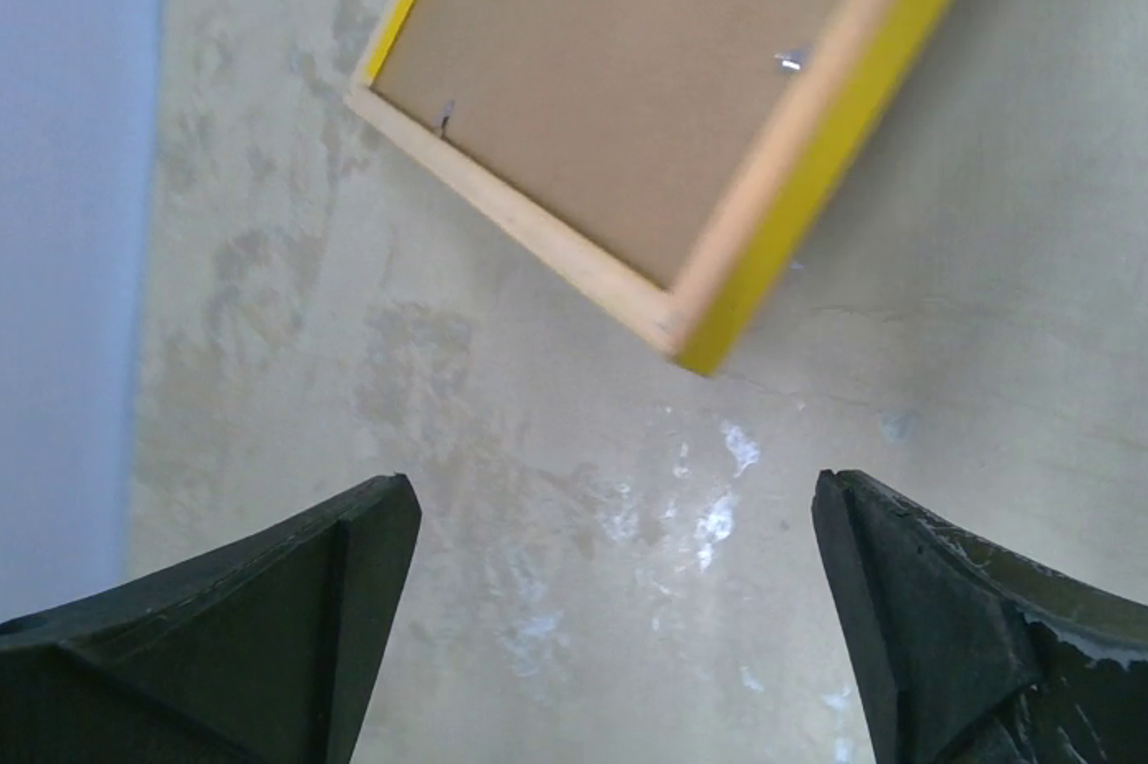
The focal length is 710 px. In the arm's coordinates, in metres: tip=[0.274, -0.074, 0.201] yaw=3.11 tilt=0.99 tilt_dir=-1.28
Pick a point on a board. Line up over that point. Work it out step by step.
Board: at (595, 97)
Going straight down, the gripper lands at: (813, 464)
Error right in the picture ≈ -0.060 m
Error up in the picture ≈ 0.140 m
Picture right, in the arm's axes = (cos(yaw), sin(yaw)) = (cos(3.11), sin(3.11)) = (-1.000, 0.032)
Picture up, in the arm's axes = (-sin(yaw), cos(yaw)) = (-0.032, -1.000)
Move = error right * picture right + error up * picture up = -0.060 * (-1.000, 0.032) + 0.140 * (-0.032, -1.000) = (0.056, -0.142) m
New position = tip + move = (0.274, -0.074) + (0.056, -0.142) = (0.330, -0.216) m
Length of the move = sqrt(0.056^2 + (-0.142)^2) = 0.153 m
Already lined up (within 0.02 m)? 0.153 >= 0.02, so no
